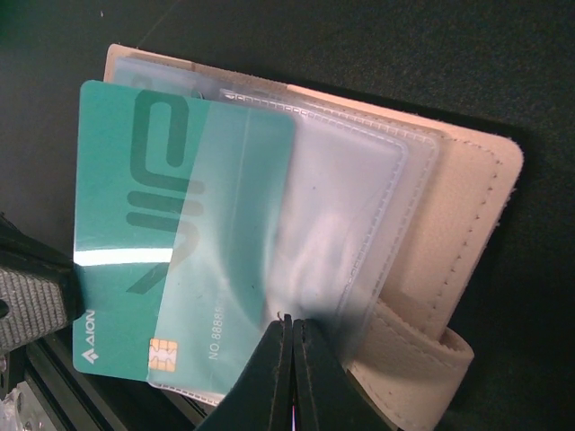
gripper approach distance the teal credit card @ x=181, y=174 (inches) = 0.7
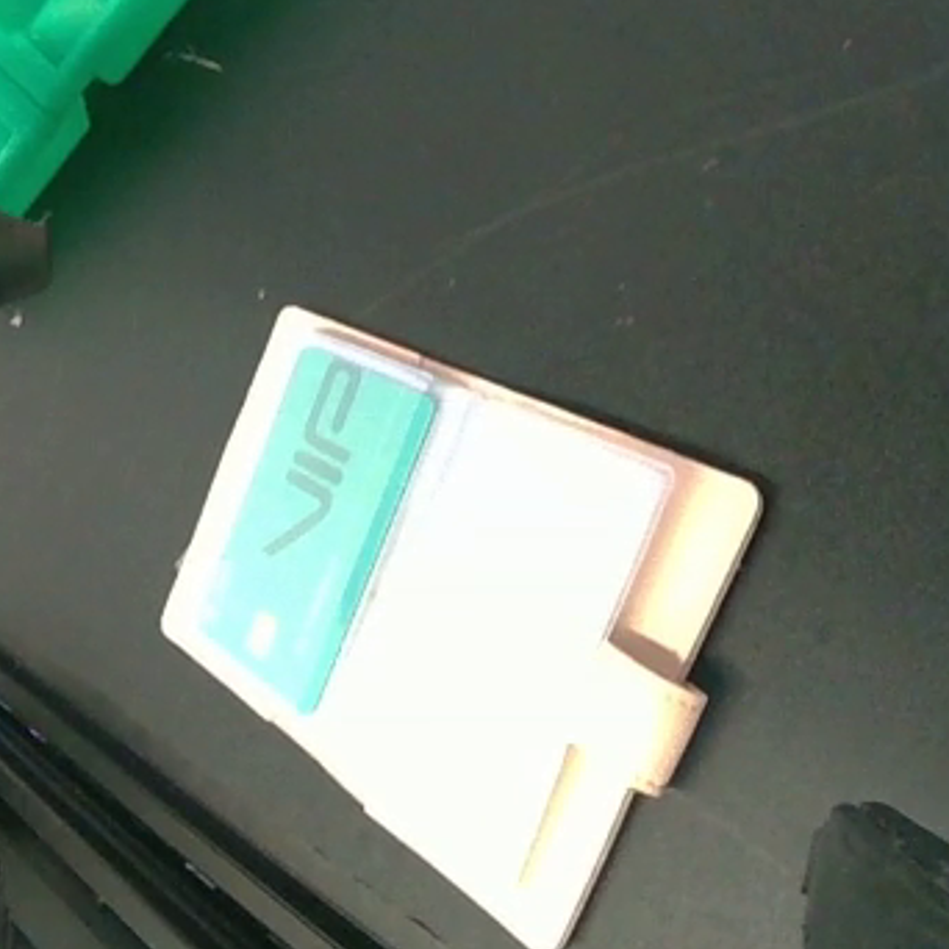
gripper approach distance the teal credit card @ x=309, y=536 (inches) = 7.1
